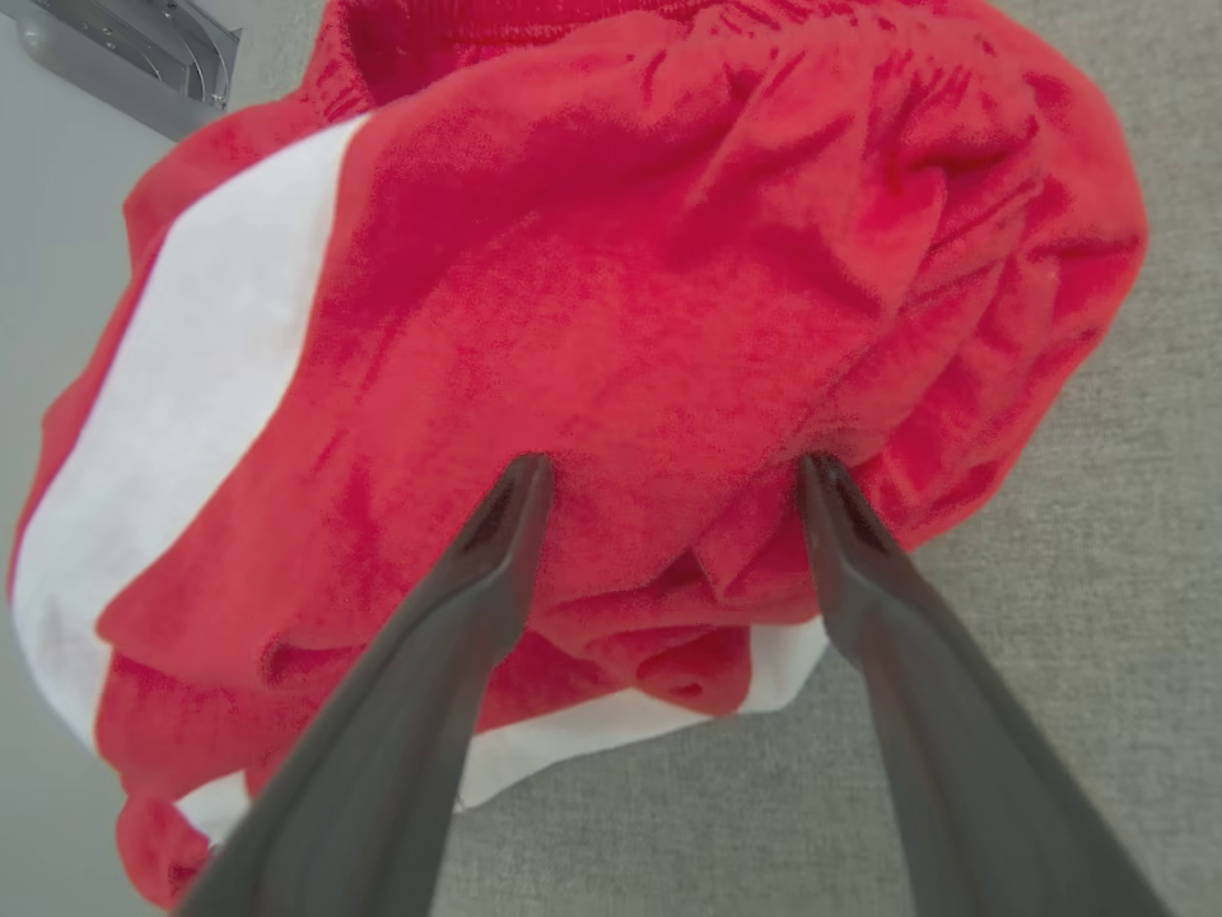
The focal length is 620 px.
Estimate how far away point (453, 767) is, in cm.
6.9
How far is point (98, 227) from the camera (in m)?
0.460
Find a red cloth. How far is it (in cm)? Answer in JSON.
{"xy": [726, 237], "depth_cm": 8.5}
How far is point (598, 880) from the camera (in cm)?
12.2
